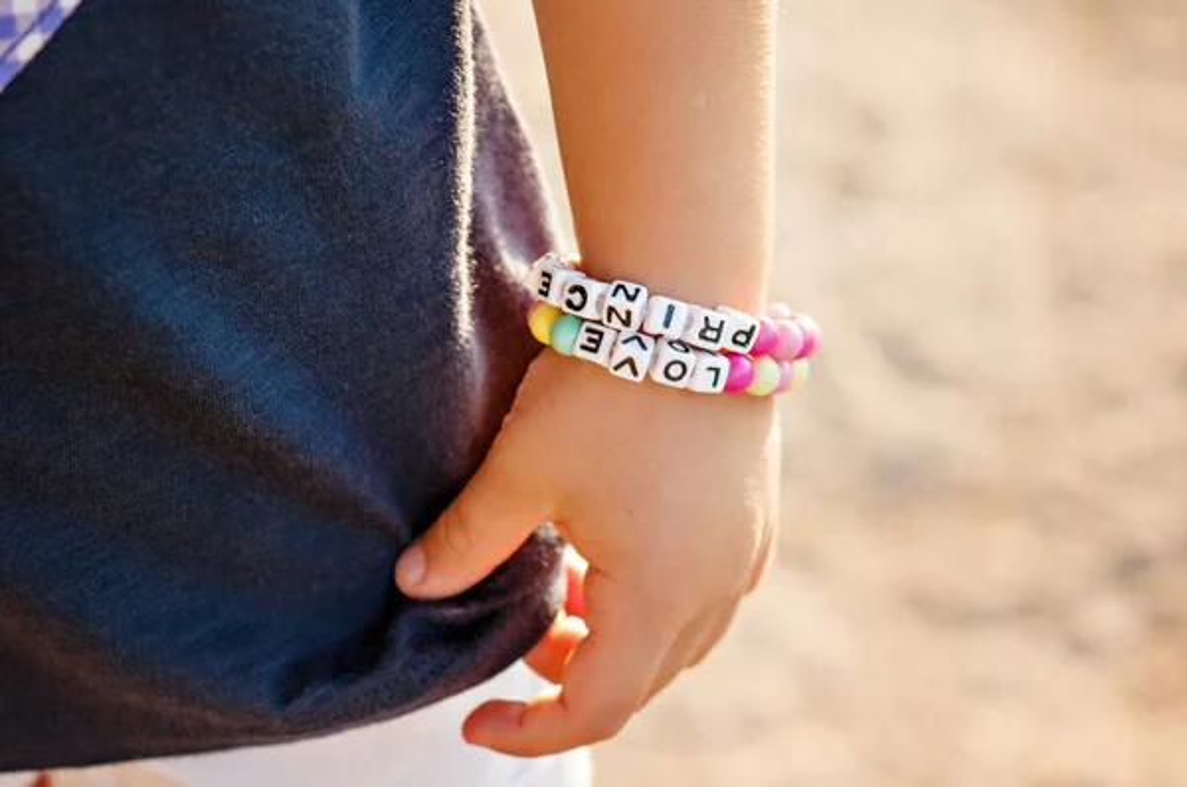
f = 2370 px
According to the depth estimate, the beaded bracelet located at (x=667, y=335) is 0.411 meters from the camera.
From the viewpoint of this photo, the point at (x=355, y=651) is 0.441 meters away.
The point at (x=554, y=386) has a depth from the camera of 0.422 meters.
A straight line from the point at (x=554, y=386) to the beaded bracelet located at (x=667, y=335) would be 0.024 meters long.
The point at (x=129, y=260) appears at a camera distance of 0.376 meters.
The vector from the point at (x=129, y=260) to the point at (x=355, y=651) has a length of 0.099 meters.
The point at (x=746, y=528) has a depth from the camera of 0.429 meters.
